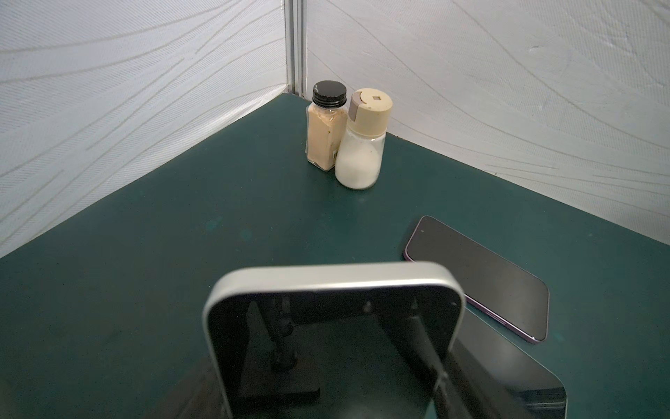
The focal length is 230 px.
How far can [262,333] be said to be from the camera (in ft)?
0.204

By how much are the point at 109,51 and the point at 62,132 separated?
9.5 cm

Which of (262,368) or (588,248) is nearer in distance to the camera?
(262,368)

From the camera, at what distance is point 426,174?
14.40 inches

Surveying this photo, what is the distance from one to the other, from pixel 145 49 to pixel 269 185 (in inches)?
8.11

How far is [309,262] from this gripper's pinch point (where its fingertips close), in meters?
0.166

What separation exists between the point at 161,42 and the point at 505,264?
1.579 feet

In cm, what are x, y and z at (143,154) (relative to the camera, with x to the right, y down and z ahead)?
(-26.1, -6.0, 32.6)

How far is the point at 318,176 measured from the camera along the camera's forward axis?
0.345m

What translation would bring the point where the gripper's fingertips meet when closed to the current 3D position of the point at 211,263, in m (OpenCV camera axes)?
(-0.125, 0.011, 0.153)

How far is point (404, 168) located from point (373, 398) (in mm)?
328

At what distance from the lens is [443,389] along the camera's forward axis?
71 mm

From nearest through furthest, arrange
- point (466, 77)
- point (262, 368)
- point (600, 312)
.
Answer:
point (262, 368)
point (600, 312)
point (466, 77)

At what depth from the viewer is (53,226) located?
0.874ft

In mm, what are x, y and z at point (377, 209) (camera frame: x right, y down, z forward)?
(62, 11, 313)

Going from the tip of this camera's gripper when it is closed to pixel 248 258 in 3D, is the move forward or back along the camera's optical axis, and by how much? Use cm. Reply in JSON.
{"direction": "forward", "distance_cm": 16.0}

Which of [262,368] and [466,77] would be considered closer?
[262,368]

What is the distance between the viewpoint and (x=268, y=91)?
48.7cm

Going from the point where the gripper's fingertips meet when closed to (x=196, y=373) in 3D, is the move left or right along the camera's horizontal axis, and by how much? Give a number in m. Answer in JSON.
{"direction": "left", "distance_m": 0.038}

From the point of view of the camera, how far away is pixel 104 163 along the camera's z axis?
29.1 centimetres

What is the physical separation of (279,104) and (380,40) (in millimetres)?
213

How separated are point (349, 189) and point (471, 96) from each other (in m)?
0.255

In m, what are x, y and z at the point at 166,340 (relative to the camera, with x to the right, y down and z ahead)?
(-0.141, 0.112, 0.201)

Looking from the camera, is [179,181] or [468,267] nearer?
[468,267]

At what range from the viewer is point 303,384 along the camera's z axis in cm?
7.5

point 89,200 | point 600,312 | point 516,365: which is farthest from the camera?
point 89,200

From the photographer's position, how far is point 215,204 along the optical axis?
0.298 metres
